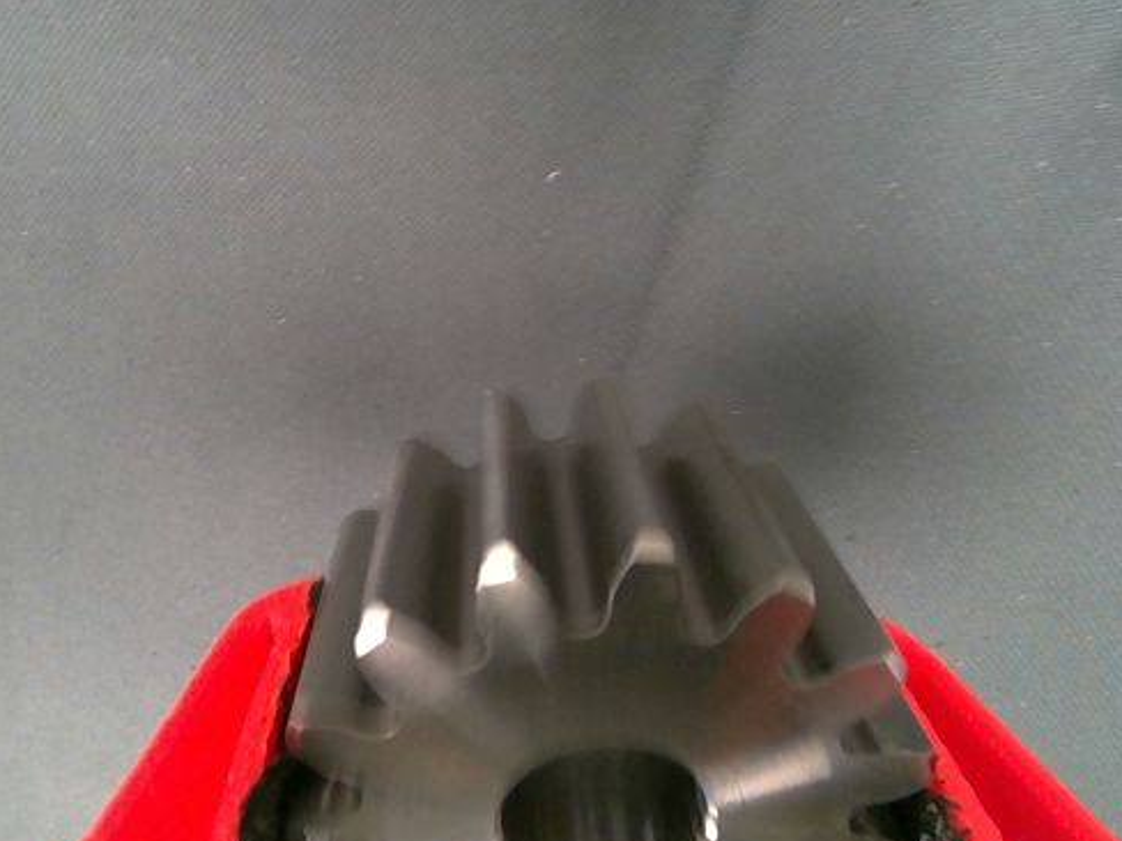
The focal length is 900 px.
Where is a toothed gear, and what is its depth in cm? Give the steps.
Position in the image: (598, 718)
Edge pixels: (304, 668), (900, 668)
Apparent span = 900 - 304 = 596 px
Physical span: about 4.5 cm
Distance from the camera = focal length * physical span / apparent span = 900 * 4.5 / 596 = 6.8 cm
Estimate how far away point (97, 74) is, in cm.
12.1
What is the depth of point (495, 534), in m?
0.07
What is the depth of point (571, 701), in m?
0.07
